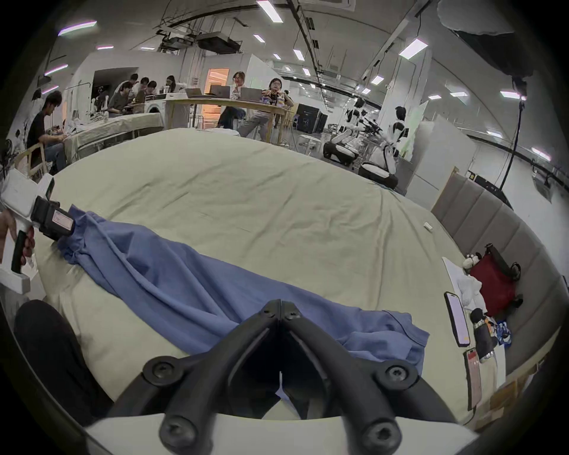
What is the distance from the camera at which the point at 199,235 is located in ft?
0.87

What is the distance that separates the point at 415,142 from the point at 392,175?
1.15m

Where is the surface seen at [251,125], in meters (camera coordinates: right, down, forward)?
(-0.524, -1.592, 2.291)

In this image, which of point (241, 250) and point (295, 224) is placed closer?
point (241, 250)

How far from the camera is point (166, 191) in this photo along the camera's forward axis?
0.34 m

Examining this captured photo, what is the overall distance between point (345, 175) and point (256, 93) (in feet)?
5.84

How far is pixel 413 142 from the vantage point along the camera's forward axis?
8.014 ft

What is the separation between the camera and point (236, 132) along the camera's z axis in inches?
50.02

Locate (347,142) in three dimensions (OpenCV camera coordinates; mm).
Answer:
(1387, -1907, 3277)

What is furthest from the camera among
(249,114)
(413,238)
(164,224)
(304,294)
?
(249,114)

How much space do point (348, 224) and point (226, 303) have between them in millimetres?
354

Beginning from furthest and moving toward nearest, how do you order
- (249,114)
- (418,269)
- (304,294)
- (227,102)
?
(249,114) → (227,102) → (418,269) → (304,294)

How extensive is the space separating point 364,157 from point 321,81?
5.71 metres

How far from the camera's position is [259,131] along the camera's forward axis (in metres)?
2.33

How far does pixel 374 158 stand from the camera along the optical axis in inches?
118.06

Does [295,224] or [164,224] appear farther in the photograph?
[295,224]

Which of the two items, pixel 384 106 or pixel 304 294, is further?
pixel 384 106

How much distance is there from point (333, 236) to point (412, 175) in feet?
10.05

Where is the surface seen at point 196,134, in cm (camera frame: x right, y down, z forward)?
(-56.1, -60.0, 87.7)

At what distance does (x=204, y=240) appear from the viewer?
10.31 inches

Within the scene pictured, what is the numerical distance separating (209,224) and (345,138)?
12.195ft

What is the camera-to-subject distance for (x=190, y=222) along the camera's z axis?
28.3 centimetres

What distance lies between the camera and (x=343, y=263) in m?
0.30
